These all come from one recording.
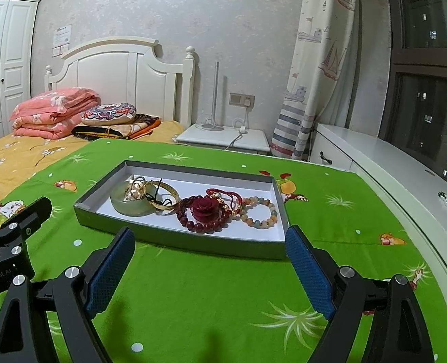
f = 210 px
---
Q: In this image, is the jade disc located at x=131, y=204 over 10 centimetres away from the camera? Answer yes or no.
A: yes
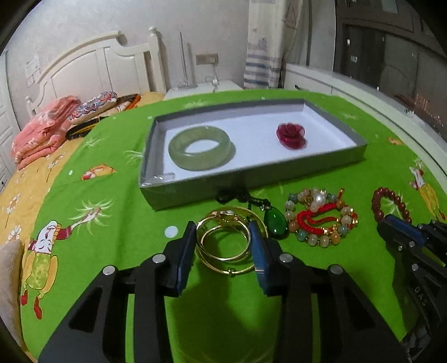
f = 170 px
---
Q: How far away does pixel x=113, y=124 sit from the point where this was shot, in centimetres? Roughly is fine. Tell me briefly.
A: Pixel x=113, y=124 sits about 34 centimetres away.
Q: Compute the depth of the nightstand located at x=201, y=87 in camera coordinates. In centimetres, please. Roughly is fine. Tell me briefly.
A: 110 centimetres, roughly.
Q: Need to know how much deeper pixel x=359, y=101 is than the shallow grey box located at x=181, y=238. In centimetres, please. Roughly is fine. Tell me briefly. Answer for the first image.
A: It's 62 centimetres deeper.
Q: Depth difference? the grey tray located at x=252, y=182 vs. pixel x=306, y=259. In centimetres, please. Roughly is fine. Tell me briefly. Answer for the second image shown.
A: Something like 5 centimetres.
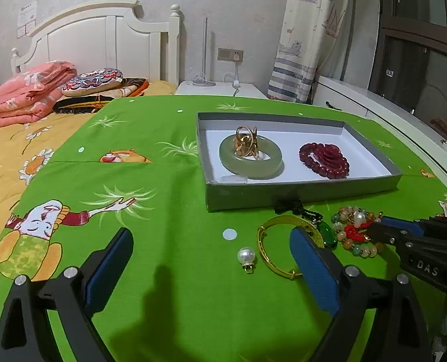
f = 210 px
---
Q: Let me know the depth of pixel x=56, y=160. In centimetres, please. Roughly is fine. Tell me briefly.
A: Its depth is about 23 centimetres.
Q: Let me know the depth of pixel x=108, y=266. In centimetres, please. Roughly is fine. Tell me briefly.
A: Around 8 centimetres.
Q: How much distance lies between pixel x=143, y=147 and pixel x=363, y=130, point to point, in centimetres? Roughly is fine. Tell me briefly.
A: I'd say 50 centimetres.
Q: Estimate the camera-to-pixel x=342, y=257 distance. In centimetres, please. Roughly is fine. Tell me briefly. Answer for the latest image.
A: The depth is 16 centimetres.
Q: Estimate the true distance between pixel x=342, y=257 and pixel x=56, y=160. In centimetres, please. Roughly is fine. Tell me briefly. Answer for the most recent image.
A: It comes to 37 centimetres.
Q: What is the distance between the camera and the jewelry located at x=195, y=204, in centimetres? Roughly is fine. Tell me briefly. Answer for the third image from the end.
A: I'd say 30 centimetres.
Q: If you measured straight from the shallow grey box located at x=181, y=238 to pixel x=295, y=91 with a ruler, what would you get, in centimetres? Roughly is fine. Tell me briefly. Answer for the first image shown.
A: Estimated: 109 centimetres.
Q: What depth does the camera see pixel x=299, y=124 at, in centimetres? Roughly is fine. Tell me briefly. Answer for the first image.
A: Estimated at 107 centimetres.
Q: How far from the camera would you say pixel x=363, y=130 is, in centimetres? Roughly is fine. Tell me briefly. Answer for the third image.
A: Roughly 43 centimetres from the viewpoint.
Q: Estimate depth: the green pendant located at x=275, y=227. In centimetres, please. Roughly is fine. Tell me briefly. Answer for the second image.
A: Somewhere near 14 centimetres.
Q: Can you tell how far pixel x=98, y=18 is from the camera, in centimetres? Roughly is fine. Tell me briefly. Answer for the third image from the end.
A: About 113 centimetres from the camera.
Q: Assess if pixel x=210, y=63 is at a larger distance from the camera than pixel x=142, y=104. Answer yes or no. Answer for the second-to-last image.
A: yes
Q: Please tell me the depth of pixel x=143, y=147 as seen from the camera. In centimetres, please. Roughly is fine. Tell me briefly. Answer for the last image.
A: About 26 centimetres from the camera.
